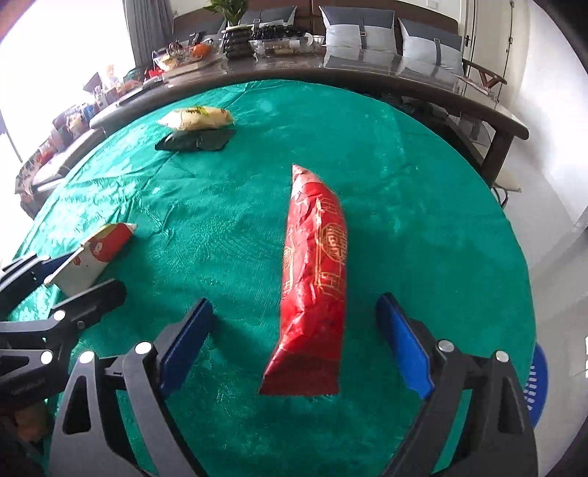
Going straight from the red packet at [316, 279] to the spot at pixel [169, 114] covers 9.0 inches.
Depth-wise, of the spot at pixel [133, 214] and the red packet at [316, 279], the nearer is the red packet at [316, 279].
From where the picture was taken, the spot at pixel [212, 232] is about 5.7 inches away.
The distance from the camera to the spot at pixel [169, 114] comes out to 7.3 inches.
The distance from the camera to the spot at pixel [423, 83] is 12.7 inches.
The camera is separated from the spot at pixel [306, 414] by 3.2 inches.
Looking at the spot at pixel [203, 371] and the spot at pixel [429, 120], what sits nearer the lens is the spot at pixel [203, 371].
